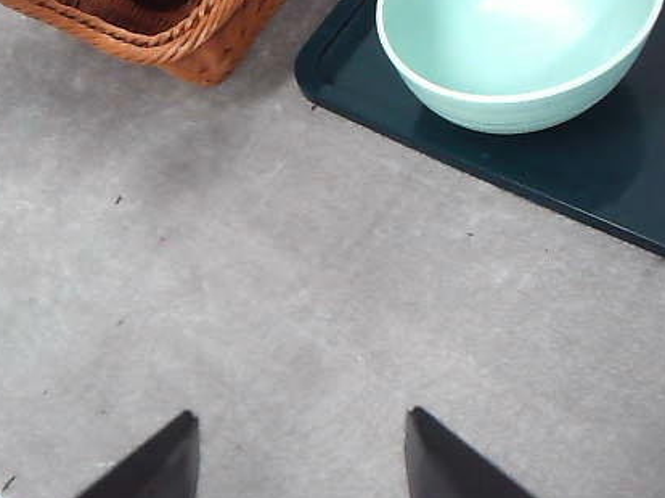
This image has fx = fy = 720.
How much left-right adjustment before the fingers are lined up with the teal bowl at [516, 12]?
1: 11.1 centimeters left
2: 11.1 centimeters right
2
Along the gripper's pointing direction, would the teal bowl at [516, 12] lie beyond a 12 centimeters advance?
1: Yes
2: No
1
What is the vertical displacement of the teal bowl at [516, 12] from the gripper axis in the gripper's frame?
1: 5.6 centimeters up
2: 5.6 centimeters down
1
